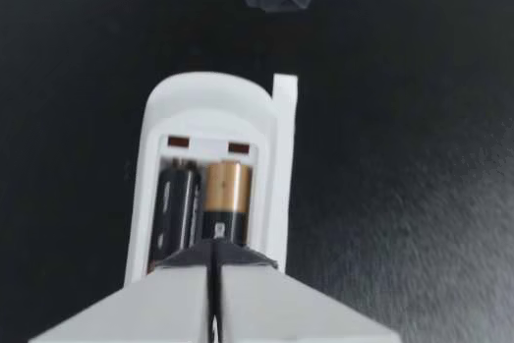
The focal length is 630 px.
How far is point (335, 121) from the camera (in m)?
0.233
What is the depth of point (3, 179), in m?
0.226
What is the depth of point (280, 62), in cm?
23.6
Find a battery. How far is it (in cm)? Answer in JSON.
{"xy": [179, 179], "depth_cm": 21.1}
